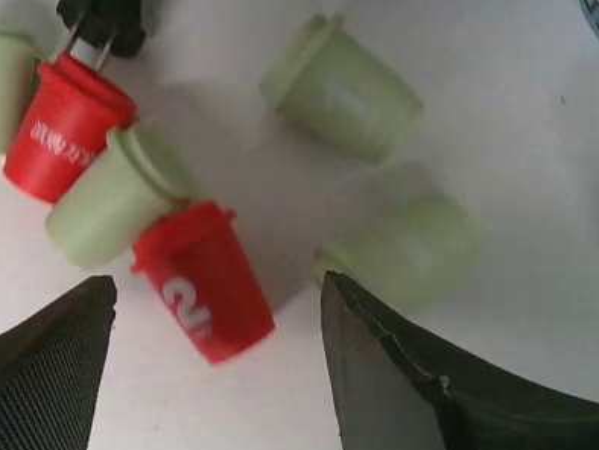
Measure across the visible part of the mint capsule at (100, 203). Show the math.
True span ≈ 4.8 cm
Endpoints: (52, 239), (175, 150)
Apparent span = √((175 − 52)² + (239 − 150)²) = 152 px
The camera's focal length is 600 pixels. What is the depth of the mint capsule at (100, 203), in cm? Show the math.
Distance = focal length × true span ÷ apparent span = 600 × 4.8 ÷ 152 = 18.9 cm
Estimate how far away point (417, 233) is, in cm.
16.5
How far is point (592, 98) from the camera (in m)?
0.19
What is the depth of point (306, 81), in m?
0.17
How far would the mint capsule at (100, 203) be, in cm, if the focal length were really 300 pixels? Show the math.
Distance = focal length × true span ÷ apparent span = 300 × 4.8 ÷ 152 = 9.5 cm
